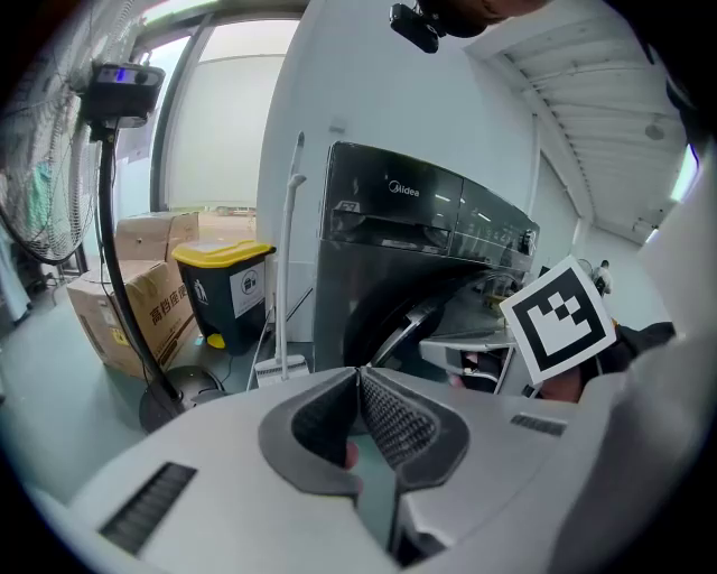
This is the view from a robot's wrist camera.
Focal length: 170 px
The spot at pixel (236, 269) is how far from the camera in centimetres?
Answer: 65.1cm.
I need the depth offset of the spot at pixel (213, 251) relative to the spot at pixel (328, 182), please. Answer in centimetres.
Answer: 36.9cm.
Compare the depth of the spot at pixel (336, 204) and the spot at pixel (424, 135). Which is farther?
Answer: The spot at pixel (424, 135).
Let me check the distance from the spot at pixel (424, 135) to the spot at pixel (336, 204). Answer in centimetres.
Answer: 113.9cm.
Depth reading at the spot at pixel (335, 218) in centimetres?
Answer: 22.5cm.
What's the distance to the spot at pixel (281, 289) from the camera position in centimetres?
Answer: 49.2cm.
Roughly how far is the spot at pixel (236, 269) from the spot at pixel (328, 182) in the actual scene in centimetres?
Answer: 66.1cm.
